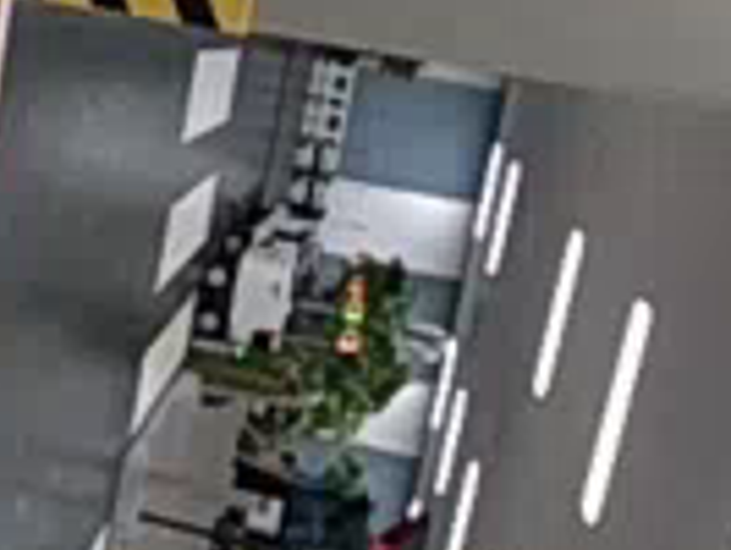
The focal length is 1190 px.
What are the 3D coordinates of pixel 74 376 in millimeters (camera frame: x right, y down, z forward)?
(-1322, 466, 5298)

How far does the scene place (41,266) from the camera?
4349 millimetres

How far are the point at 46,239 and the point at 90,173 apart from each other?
0.565 metres

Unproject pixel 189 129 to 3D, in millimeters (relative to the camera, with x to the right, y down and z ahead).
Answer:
(-1097, -906, 7327)

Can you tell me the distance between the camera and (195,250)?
865.4 centimetres

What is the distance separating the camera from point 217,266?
999.9 centimetres

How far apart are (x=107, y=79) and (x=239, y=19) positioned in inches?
103.70

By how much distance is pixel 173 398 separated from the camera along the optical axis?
341.96 inches

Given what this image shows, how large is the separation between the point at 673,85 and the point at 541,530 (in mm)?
6496

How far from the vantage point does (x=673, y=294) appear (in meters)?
6.531

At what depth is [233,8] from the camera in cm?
235.5

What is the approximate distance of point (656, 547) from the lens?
598.2cm

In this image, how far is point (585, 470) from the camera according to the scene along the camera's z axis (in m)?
7.570

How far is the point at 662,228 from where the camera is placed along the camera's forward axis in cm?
701.4

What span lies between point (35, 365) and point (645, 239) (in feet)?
13.166

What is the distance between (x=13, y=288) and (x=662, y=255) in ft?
13.046

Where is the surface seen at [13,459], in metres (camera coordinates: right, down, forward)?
(-1.367, 0.726, 4.508)
